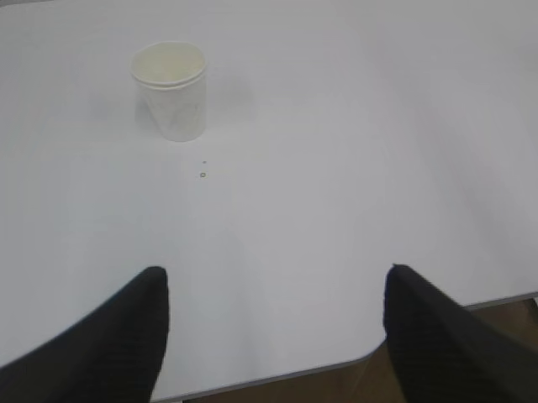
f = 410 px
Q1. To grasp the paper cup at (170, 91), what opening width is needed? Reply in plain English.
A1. The estimated width of the paper cup at (170, 91) is 7cm.

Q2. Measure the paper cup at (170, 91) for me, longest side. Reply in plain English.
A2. The estimate for the length of the paper cup at (170, 91) is 10cm.

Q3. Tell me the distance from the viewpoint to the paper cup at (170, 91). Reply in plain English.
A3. The distance from the camera to the paper cup at (170, 91) is 40cm.

